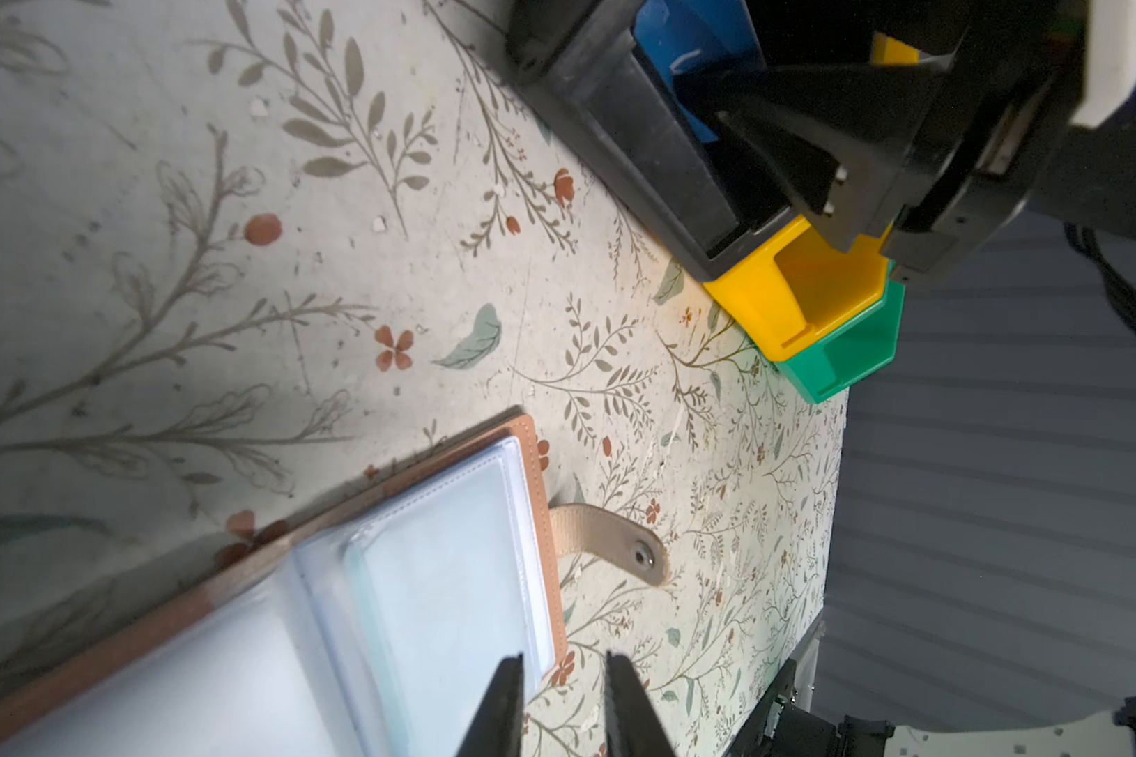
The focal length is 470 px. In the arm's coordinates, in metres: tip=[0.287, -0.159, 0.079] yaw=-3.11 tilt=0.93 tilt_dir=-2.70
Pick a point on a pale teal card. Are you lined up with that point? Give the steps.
Pale teal card: pixel (449, 576)
Where the gripper would land, going straight down: (414, 595)
Error right in the image ≈ 0.012 m
Error up in the image ≈ 0.001 m
Image right, in the arm's axes = (cos(yaw), sin(yaw)) = (cos(-3.11), sin(-3.11)) = (-1.000, -0.032)
Image up, in the arm's axes = (-sin(yaw), cos(yaw)) = (0.032, -1.000)
Move = error right × image right + error up × image up = 0.012 × (-1.000, -0.032) + 0.001 × (0.032, -1.000) = (-0.012, -0.001) m
Target = tip + move = (0.287, -0.159) + (-0.012, -0.001) = (0.275, -0.160) m
Distance to move = √((-0.012)² + (-0.001)²) = 0.012 m
Lined up (within 0.02 m)? 0.012 < 0.02, so yes
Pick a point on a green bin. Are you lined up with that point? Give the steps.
Green bin: pixel (848, 350)
Where the gripper would land, going straight down: (414, 595)
Error right in the image ≈ 0.377 m
Error up in the image ≈ 0.056 m
Image right, in the arm's axes = (cos(yaw), sin(yaw)) = (cos(-3.11), sin(-3.11)) = (-1.000, -0.032)
Image up, in the arm's axes = (-sin(yaw), cos(yaw)) = (0.032, -1.000)
Move = error right × image right + error up × image up = 0.377 × (-1.000, -0.032) + 0.056 × (0.032, -1.000) = (-0.375, -0.068) m
Target = tip + move = (0.287, -0.159) + (-0.375, -0.068) = (-0.088, -0.227) m
Distance to move = √((-0.375)² + (-0.068)²) = 0.381 m
Lined up (within 0.02 m)? 0.381 ≥ 0.02, so no
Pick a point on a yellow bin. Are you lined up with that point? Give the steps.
Yellow bin: pixel (761, 302)
Where the gripper would land, going straight down: (414, 595)
Error right in the image ≈ 0.193 m
Error up in the image ≈ 0.082 m
Image right, in the arm's axes = (cos(yaw), sin(yaw)) = (cos(-3.11), sin(-3.11)) = (-1.000, -0.032)
Image up, in the arm's axes = (-sin(yaw), cos(yaw)) = (0.032, -1.000)
Move = error right × image right + error up × image up = 0.193 × (-1.000, -0.032) + 0.082 × (0.032, -1.000) = (-0.190, -0.088) m
Target = tip + move = (0.287, -0.159) + (-0.190, -0.088) = (0.097, -0.247) m
Distance to move = √((-0.190)² + (-0.088)²) = 0.209 m
Lined up (within 0.02 m)? 0.209 ≥ 0.02, so no
